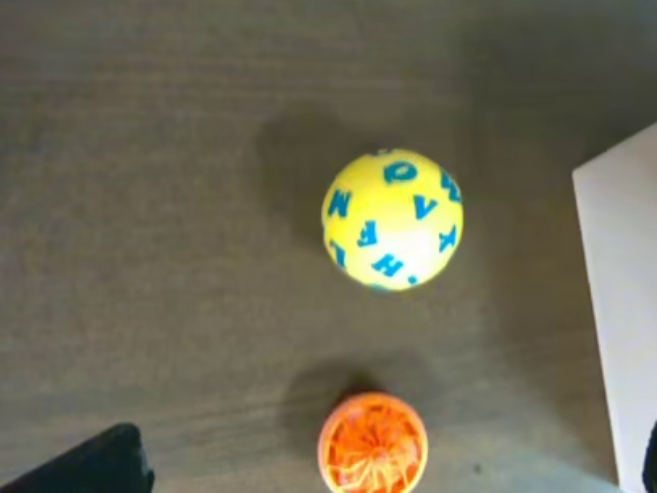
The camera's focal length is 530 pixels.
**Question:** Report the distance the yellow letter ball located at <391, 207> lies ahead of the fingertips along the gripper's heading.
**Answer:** Around 138 mm to go.

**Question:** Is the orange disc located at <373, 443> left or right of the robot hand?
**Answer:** Left, that's it.

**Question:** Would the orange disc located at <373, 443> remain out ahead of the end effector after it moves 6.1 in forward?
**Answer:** no

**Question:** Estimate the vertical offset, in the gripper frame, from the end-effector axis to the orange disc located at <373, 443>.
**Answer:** Go 107 mm down.

